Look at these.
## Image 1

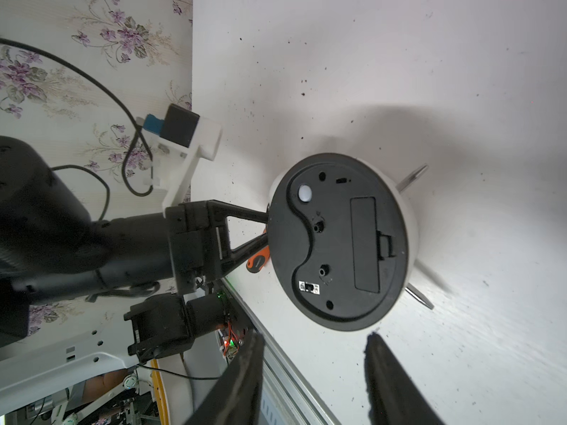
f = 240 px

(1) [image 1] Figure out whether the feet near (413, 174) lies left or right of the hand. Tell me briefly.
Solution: For the feet near (413, 174), it's right.
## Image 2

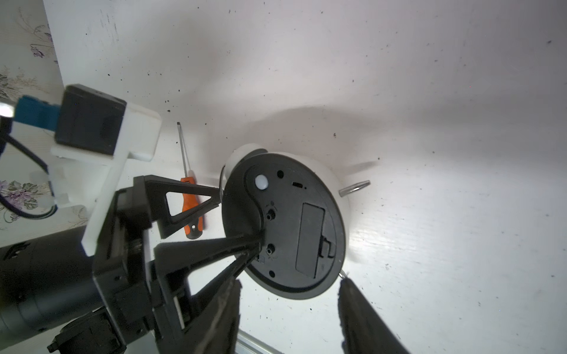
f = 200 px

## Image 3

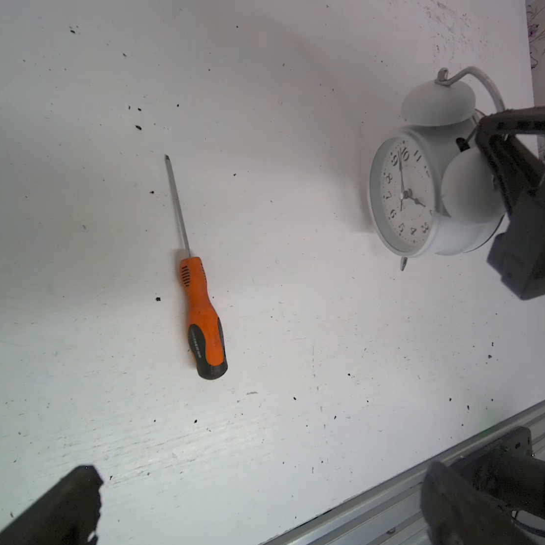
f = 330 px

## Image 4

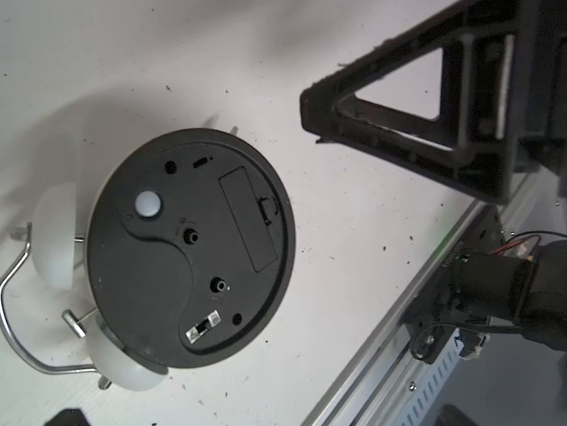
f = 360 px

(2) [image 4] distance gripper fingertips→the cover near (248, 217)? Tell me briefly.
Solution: Roughly 0.11 m.
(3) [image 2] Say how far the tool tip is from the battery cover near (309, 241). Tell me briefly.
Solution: It measures 0.06 m.
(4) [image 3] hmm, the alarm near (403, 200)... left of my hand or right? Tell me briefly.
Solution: Easy: right.
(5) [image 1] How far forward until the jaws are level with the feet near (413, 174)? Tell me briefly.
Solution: Close to 0.11 m.
